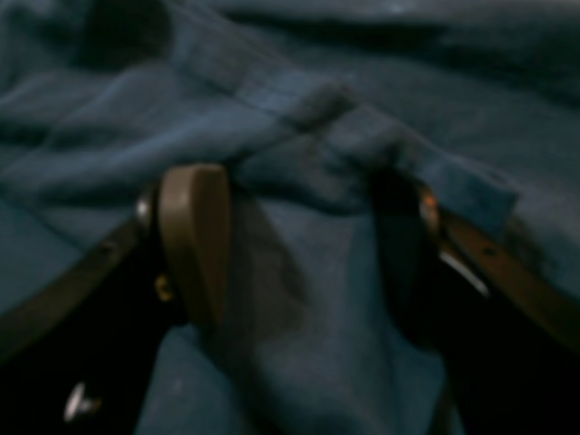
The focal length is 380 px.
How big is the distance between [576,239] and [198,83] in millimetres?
125

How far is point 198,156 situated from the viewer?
117mm

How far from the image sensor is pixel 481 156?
0.115 m

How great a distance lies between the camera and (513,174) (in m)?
0.112

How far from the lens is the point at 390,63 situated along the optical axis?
0.121 meters

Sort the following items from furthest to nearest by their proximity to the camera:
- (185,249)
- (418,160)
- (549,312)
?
(418,160), (185,249), (549,312)

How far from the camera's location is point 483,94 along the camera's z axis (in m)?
0.117

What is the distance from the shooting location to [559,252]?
104 millimetres

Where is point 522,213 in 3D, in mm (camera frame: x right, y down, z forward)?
(68, -1, 107)

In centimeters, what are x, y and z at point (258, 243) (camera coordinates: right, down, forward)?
(-1.0, 0.8, 11.5)

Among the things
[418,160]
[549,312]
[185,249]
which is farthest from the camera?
[418,160]

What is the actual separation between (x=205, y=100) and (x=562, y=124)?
114 millimetres

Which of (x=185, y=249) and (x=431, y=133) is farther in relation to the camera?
(x=431, y=133)

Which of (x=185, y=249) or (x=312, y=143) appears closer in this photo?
(x=185, y=249)

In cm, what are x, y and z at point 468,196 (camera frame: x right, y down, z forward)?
(5.3, -0.6, 10.9)

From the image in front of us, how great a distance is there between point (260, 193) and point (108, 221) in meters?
0.049

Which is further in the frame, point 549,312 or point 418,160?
point 418,160

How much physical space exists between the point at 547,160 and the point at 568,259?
0.031m

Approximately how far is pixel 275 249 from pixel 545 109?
0.313 ft

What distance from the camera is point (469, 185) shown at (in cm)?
10.9

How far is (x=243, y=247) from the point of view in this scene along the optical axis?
4.51 inches

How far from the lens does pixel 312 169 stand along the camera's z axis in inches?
4.52
